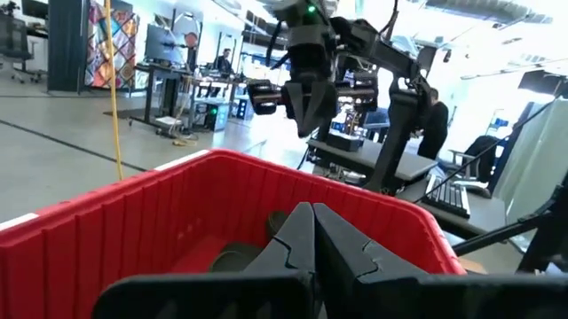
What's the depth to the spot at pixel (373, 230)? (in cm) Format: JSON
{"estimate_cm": 53.6}
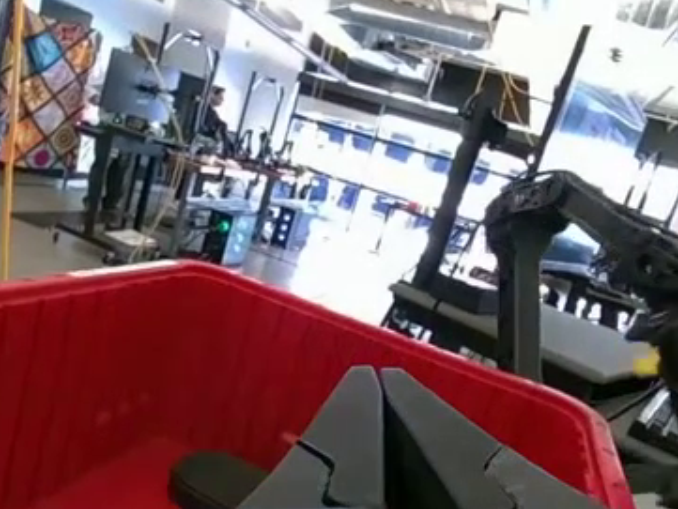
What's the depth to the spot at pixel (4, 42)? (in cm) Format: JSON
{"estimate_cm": 494.4}
